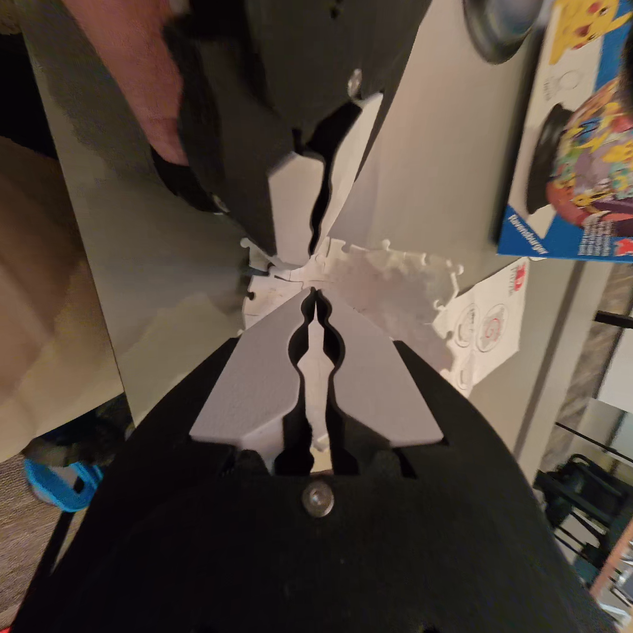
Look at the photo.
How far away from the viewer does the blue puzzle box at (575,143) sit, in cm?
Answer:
21.3 centimetres.
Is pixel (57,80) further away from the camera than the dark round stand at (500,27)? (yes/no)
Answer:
No.
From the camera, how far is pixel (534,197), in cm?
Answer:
23.7 centimetres.
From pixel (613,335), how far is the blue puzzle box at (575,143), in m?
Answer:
4.759 metres.
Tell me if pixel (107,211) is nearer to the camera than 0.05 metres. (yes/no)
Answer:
No.
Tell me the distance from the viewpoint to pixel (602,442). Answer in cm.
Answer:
432.9 centimetres.
